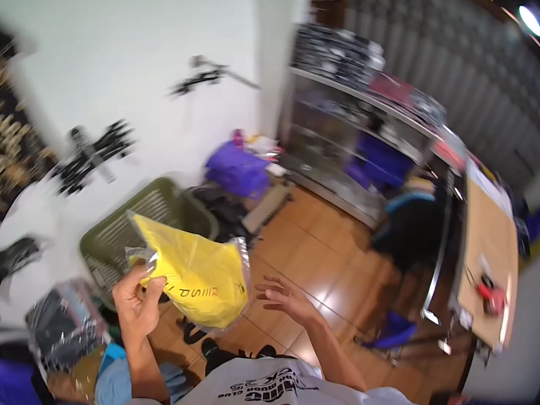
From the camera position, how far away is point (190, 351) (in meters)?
1.198

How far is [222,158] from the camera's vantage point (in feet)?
4.854

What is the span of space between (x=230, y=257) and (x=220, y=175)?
115.9cm

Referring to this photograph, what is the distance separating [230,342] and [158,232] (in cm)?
142.7

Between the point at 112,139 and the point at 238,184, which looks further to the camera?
the point at 238,184

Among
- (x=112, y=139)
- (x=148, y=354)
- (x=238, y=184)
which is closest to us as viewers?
(x=148, y=354)

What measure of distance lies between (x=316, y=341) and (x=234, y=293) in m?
0.219

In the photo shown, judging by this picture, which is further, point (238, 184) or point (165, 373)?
point (238, 184)

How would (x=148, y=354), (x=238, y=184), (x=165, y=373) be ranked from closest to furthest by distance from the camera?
(x=148, y=354), (x=165, y=373), (x=238, y=184)

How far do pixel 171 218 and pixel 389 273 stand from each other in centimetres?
159.4

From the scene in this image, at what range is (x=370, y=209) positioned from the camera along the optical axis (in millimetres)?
1760

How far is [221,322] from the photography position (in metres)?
0.470

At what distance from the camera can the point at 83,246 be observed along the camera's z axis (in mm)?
749

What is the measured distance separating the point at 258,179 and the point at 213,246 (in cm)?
92.1

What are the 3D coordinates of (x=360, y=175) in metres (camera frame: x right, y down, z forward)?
(0.621, -0.183, 1.505)

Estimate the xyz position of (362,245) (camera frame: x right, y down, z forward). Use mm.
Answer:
(732, 323, 1704)

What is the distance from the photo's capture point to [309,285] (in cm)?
158.9

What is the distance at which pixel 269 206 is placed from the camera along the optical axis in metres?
1.615

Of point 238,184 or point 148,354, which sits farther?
point 238,184

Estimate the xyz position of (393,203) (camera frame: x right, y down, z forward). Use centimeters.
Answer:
(81.7, -0.4, 137.9)

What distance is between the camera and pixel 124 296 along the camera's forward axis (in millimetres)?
238

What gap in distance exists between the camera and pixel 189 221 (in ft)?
3.761

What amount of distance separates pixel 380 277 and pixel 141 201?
170.1cm
